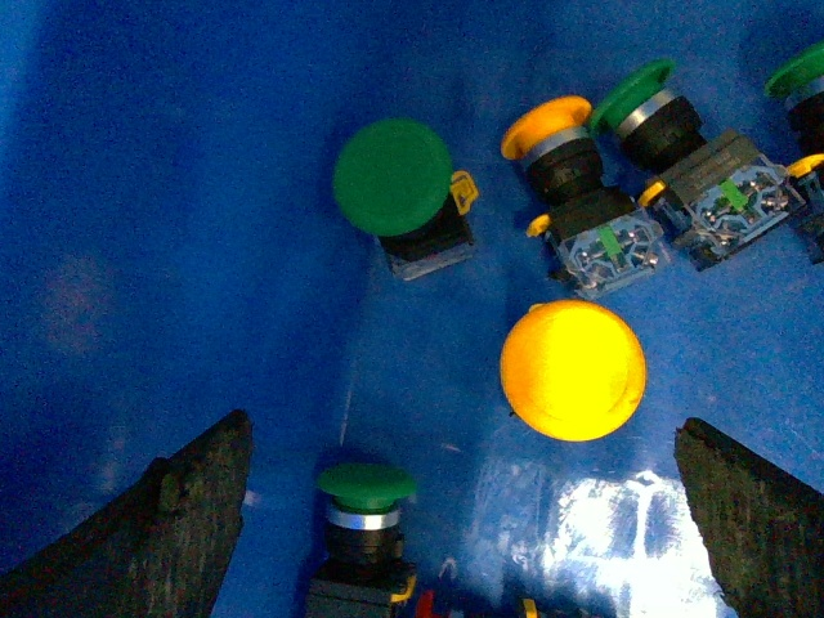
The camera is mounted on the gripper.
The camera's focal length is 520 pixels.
Q: Splitting the picture with one vertical line so the yellow button located at (x=573, y=371) and the green button located at (x=367, y=496) land on different sides, which side gets the yellow button located at (x=573, y=371): right or left?
A: right
Q: From the camera's angle, does the yellow button located at (x=573, y=371) head right if it's pushed at the green button located at (x=367, y=496)?
A: no
